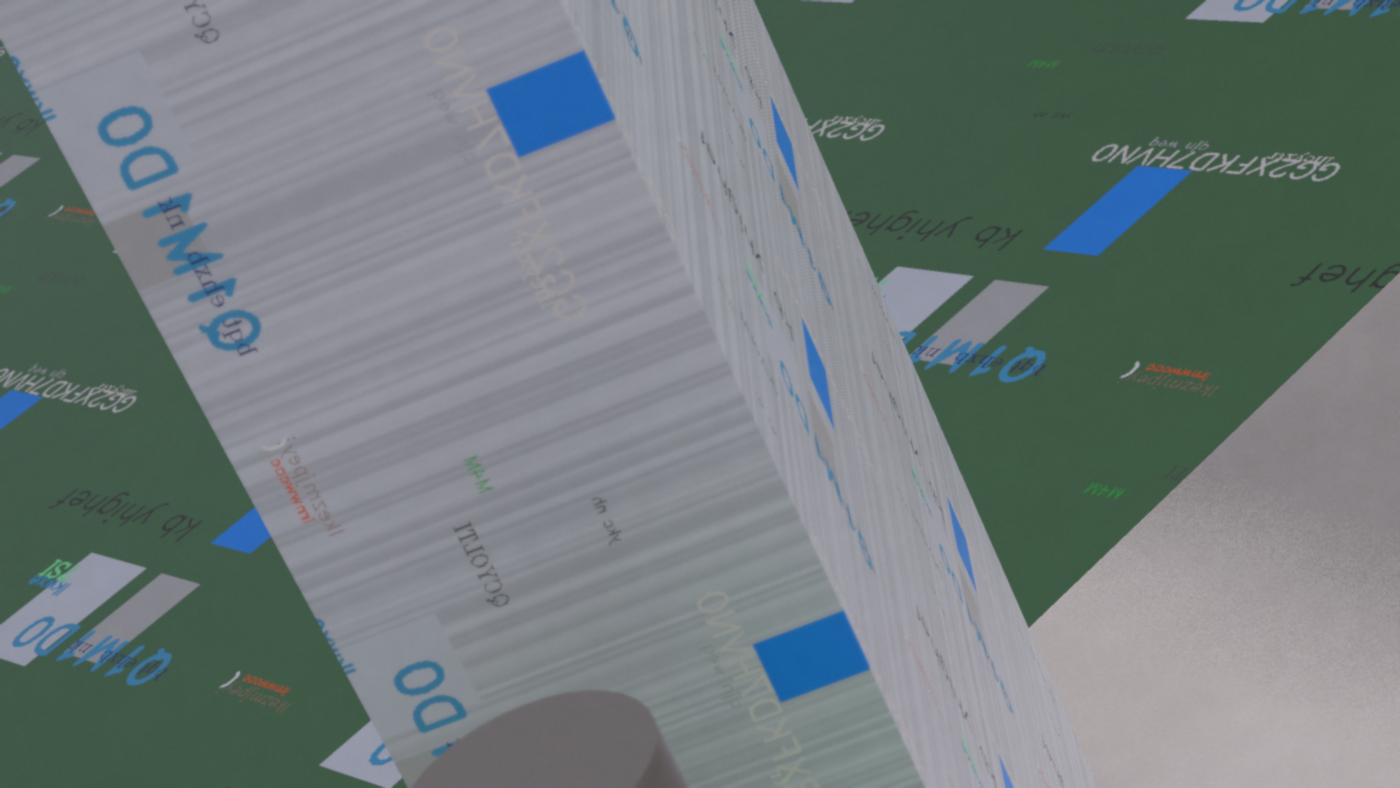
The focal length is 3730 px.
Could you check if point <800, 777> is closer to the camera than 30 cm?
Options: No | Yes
No
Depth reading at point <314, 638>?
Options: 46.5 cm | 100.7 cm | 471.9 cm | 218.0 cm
218.0 cm
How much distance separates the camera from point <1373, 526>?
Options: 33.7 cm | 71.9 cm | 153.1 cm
71.9 cm
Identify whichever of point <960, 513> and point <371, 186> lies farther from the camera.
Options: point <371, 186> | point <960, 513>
point <960, 513>
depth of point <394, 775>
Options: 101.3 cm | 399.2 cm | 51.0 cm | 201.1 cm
201.1 cm
